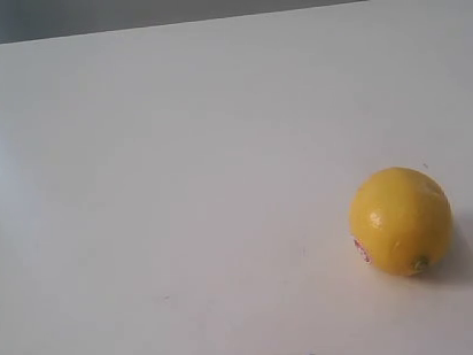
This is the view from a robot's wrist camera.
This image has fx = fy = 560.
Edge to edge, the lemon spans 54 mm.
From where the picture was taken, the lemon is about 289 mm away.
